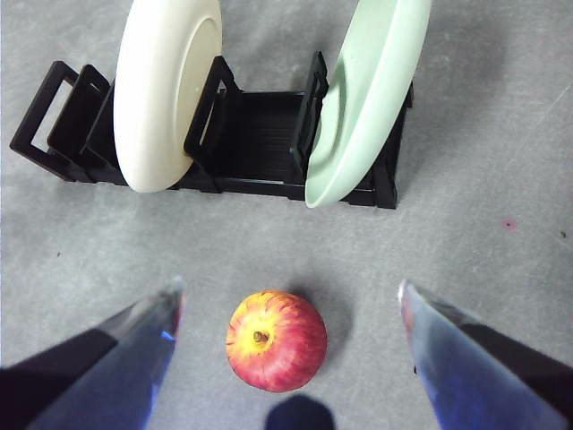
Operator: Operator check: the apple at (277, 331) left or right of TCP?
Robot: Left
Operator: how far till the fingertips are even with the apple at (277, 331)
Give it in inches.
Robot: 4.3 inches
